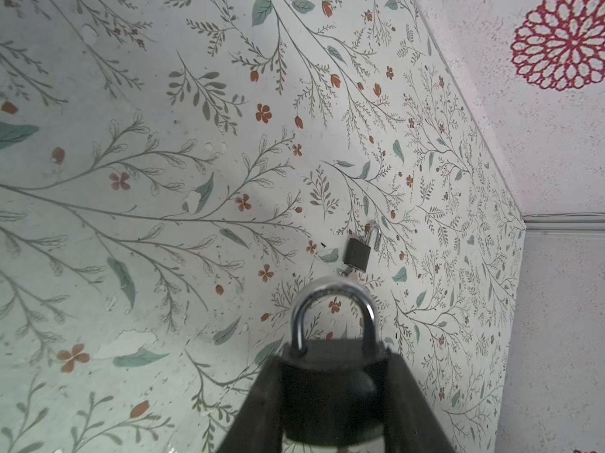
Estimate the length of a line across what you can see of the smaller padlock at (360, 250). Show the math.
Real size ~ 6.1 cm
Endpoints: (352, 267), (375, 222)
Apparent size = sqrt((375 - 352)**2 + (267 - 222)**2) = 51 px
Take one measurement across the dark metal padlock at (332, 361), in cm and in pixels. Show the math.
Real size ~ 3.2 cm
Endpoints: (280, 361), (386, 361)
Apparent size = 386 - 280 = 106 px
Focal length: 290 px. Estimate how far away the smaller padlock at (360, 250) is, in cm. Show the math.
Depth = focal length * real size / apparent size = 290 * 6.1 / 51 = 34.7 cm
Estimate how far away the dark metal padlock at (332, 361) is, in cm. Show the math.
Depth = focal length * real size / apparent size = 290 * 3.2 / 106 = 8.8 cm
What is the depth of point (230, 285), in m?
0.242
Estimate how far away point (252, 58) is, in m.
0.264
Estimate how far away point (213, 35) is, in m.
0.242
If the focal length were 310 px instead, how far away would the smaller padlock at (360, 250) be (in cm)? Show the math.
Depth = focal length * real size / apparent size = 310 * 6.1 / 51 = 37.1 cm
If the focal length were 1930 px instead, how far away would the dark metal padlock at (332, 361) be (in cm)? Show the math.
Depth = focal length * real size / apparent size = 1930 * 3.2 / 106 = 58.3 cm
